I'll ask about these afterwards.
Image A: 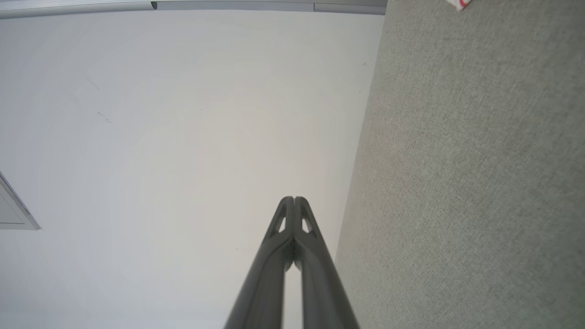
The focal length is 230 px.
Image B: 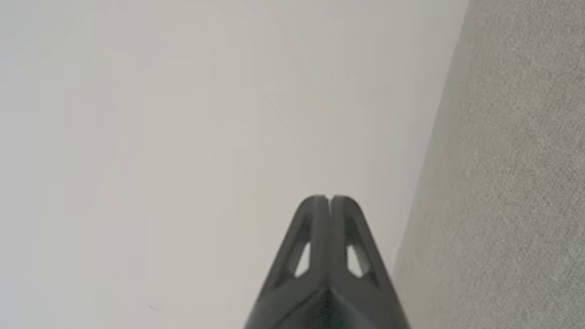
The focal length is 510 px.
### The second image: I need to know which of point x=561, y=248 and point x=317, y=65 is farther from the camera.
That would be point x=317, y=65.

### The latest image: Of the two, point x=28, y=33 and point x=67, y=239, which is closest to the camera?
That's point x=28, y=33.

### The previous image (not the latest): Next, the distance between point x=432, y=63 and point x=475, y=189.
The distance is about 11.6 centimeters.

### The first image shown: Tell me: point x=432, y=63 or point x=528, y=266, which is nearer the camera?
Going with point x=528, y=266.

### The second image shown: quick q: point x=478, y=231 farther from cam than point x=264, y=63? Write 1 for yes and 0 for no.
0

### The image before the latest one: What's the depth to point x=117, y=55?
Its depth is about 45.7 centimeters.

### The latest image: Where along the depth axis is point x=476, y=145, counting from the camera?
Roughly 31.3 centimeters from the viewpoint.

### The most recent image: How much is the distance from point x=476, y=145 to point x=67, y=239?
Best guess: 54.6 centimeters.

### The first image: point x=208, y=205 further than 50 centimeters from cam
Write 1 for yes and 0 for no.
1

